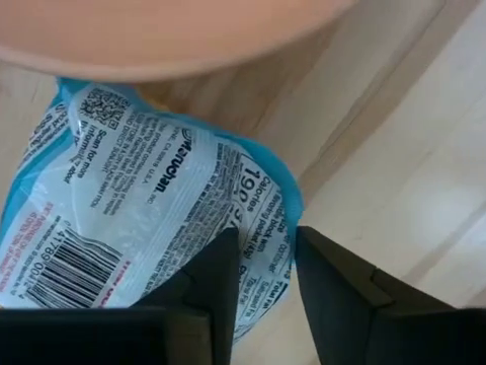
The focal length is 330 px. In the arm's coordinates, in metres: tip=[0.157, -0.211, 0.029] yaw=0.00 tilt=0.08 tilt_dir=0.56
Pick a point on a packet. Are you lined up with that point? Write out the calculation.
Packet: at (136, 180)
Going straight down, the gripper lands at: (271, 242)
Gap right in the image ≈ -0.043 m
Gap up in the image ≈ 0.022 m
Image right, in the arm's axes = (cos(yaw), sin(yaw)) = (cos(0.00), sin(0.00)) = (1.000, 0.000)
Image up, in the arm's axes = (-sin(yaw), cos(yaw)) = (0.000, 1.000)
Move = gap right × image right + gap up × image up = -0.043 × (1.000, 0.000) + 0.022 × (0.000, 1.000) = (-0.043, 0.022) m
Target = tip + move = (0.157, -0.211) + (-0.043, 0.022) = (0.114, -0.189) m
Distance to move = √((-0.043)² + 0.022²) = 0.048 m
Lined up (within 0.02 m)? 0.048 ≥ 0.02, so no
